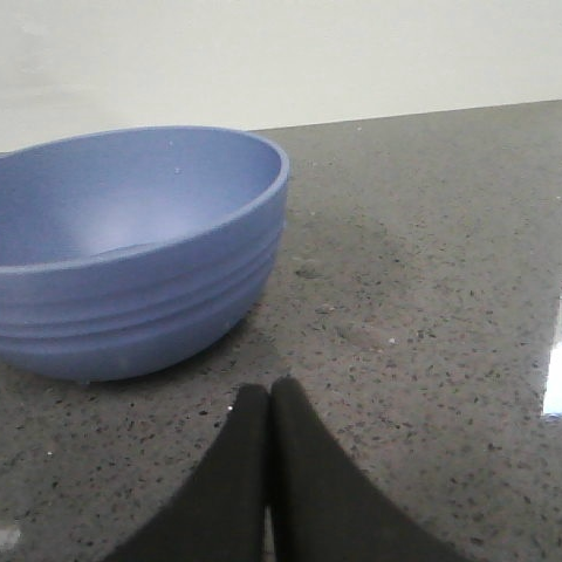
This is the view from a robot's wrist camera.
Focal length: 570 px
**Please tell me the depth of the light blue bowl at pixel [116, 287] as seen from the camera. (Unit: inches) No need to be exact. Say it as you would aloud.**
Seven inches.

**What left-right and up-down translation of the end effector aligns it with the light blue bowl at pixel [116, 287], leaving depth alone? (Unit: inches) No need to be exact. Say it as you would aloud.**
Left two inches and up zero inches.

